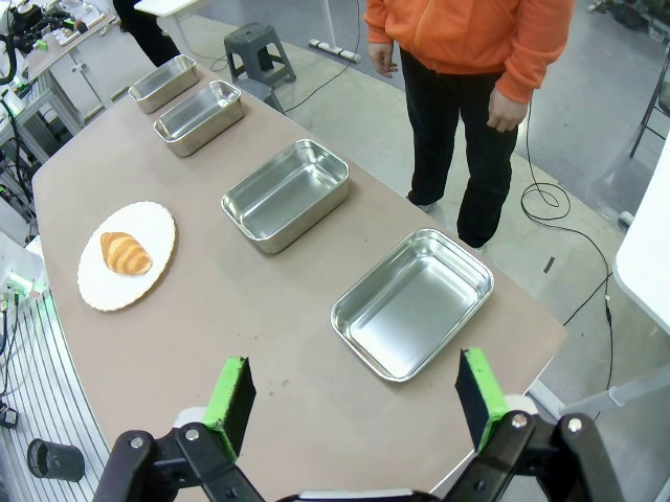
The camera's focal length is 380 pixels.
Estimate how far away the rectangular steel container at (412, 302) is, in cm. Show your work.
Actual span ≈ 18.5 cm
Edge pixels: (358, 356), (464, 250)
Span in pixels = √((464 - 358)² + (356 - 250)²) = 150 px
Distance = focal length · actual span / span in pixels = 380 · 18.5 / 150 = 46.9 cm
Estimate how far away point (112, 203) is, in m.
0.696
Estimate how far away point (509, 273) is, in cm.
136.8
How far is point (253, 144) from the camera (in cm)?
69.1
